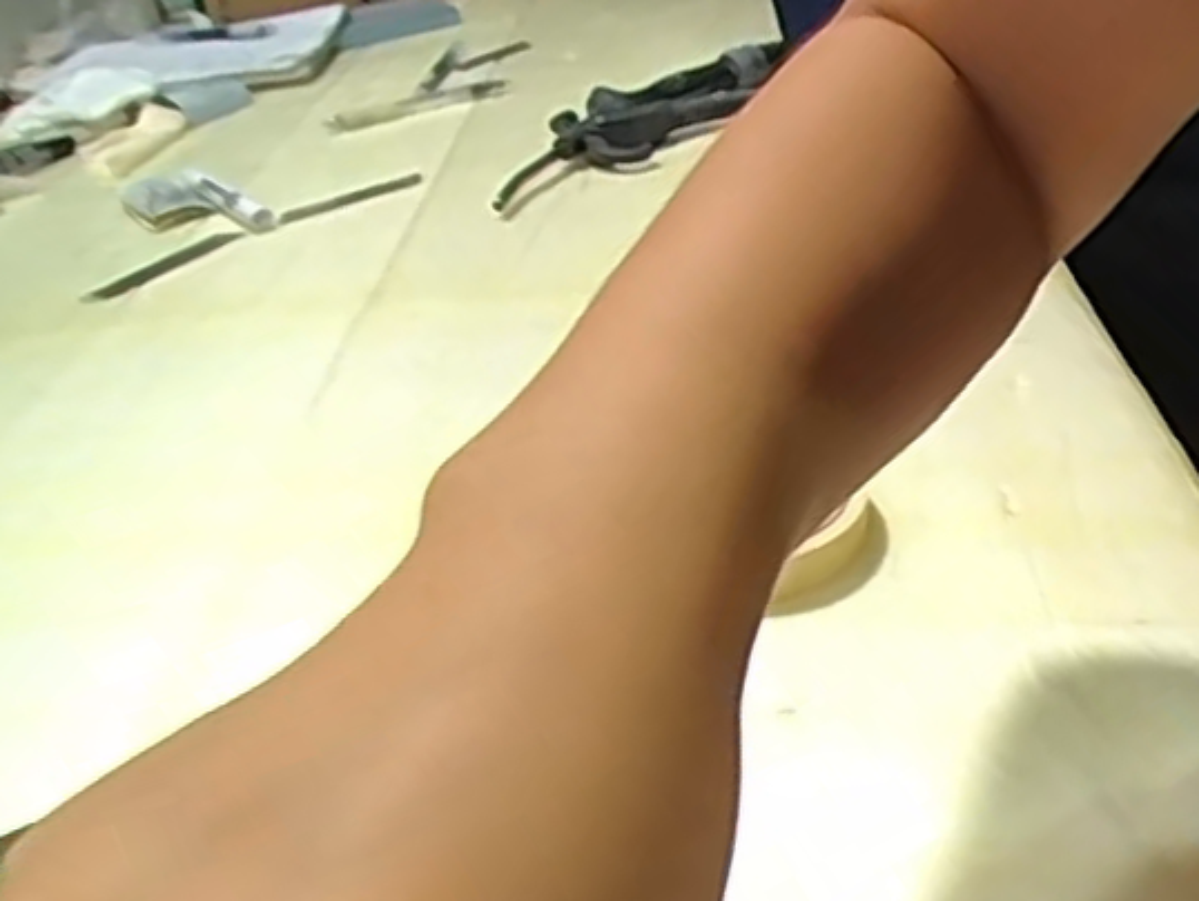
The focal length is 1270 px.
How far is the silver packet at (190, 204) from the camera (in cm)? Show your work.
Edges: (123, 207), (272, 210)
Actual size ≈ 8.6 cm
Size in pixels = sqrt((272 - 123)^2 + (210 - 207)^2) = 149 px
Depth = focal length * actual size / size in pixels = 1270 * 8.6 / 149 = 73.3 cm
